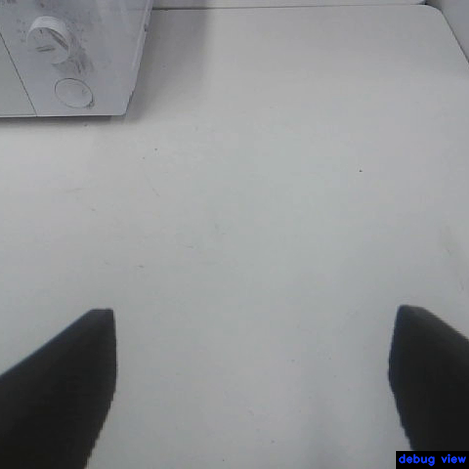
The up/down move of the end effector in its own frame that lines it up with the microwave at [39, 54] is 5 centimetres up.
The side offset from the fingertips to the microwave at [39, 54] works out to 18 centimetres to the left.
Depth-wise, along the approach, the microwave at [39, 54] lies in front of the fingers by 36 centimetres.
